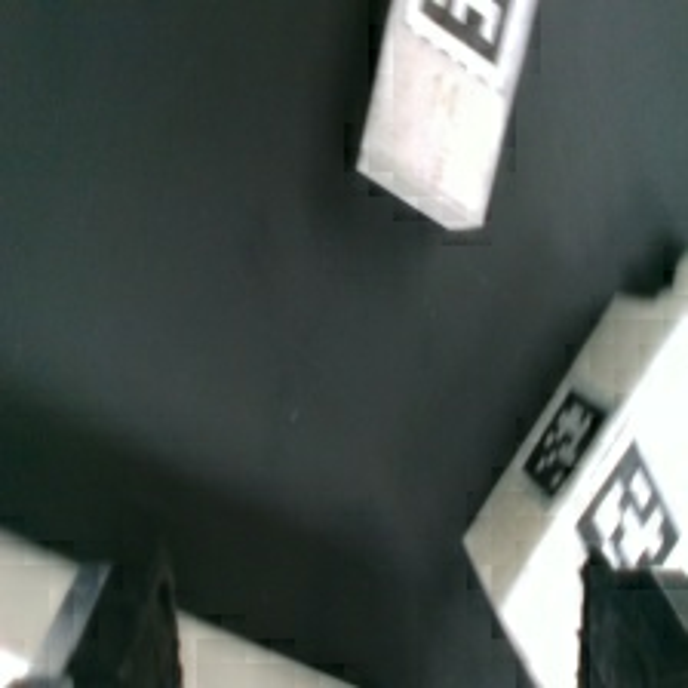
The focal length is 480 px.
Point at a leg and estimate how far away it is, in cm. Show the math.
Pixel: (431, 118)
Edge pixels: (373, 85), (507, 119)
Apparent span = sqrt((507 - 373)^2 + (119 - 85)^2) = 138 px
Real span: about 3.2 cm
Depth = focal length * real span / apparent span = 480 * 3.2 / 138 = 11.1 cm
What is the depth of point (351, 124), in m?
0.142
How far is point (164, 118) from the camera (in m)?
0.140
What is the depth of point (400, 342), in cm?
14.7
